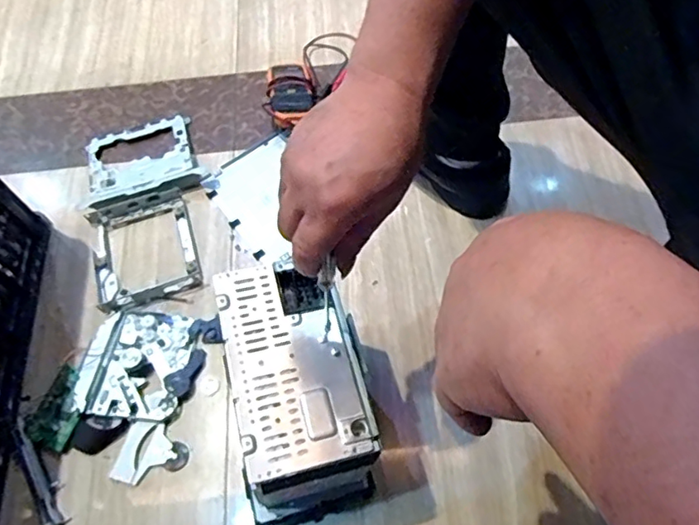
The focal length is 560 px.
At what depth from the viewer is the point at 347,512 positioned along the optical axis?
0.58 meters

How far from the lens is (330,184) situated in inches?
12.54

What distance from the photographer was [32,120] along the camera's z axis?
0.88 meters

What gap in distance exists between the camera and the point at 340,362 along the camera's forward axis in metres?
0.46

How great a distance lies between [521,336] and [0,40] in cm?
112.5

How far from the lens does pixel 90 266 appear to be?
0.75m

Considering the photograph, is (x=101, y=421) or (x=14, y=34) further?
(x=14, y=34)

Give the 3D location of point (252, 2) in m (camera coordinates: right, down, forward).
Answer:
(-0.164, -0.443, 0.962)

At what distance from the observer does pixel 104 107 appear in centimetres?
87.0

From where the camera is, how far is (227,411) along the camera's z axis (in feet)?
2.15

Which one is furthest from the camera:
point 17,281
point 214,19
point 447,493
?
point 214,19

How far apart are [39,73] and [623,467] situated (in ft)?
3.42

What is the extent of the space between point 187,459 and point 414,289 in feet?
1.07

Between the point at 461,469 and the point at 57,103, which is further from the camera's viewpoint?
the point at 57,103

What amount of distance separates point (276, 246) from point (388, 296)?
6.38 inches

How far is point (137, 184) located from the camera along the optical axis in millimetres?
774

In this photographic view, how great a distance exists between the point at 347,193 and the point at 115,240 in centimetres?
53.8

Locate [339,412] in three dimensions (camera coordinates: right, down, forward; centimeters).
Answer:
(-0.7, 11.8, 44.1)

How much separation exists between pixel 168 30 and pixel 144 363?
58.3 centimetres

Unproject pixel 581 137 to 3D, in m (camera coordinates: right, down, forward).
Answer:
(0.325, -0.176, 0.768)

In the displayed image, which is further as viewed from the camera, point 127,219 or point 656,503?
point 127,219

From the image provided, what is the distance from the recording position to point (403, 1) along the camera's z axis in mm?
310

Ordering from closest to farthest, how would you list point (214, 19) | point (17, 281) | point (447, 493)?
point (447, 493) → point (17, 281) → point (214, 19)
